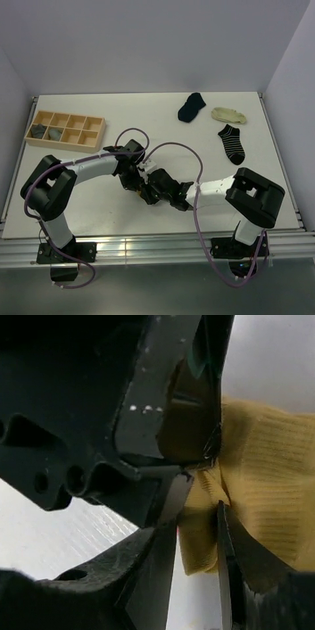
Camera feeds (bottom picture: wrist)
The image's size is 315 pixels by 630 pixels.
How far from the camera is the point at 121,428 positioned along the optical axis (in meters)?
0.051

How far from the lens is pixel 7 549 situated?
19.7cm

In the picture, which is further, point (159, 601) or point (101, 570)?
point (159, 601)

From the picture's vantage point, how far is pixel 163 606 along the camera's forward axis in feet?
0.402

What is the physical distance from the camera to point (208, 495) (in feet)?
0.482

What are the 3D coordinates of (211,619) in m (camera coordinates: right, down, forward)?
(0.025, 0.067, 0.158)

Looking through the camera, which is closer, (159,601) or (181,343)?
(181,343)

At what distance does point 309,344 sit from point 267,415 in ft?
0.131

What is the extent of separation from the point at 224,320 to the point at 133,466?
2.51 inches

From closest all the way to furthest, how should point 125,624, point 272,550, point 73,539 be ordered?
point 125,624 → point 272,550 → point 73,539

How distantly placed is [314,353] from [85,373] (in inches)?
4.79

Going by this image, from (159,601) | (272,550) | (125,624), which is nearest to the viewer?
(125,624)

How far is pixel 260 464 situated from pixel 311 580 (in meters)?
0.107

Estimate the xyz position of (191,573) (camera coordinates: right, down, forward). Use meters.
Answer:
(0.015, 0.043, 0.148)

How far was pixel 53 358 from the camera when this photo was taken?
0.055 m

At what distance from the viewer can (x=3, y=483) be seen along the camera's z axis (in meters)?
0.198

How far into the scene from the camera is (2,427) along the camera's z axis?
0.218 feet

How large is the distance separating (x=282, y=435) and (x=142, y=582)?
3.08 inches

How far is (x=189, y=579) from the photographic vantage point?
0.162 m

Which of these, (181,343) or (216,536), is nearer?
(181,343)

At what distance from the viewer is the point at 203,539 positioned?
0.481ft

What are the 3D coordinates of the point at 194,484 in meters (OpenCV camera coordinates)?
(0.016, 0.005, 0.146)

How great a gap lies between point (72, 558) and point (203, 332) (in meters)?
0.130
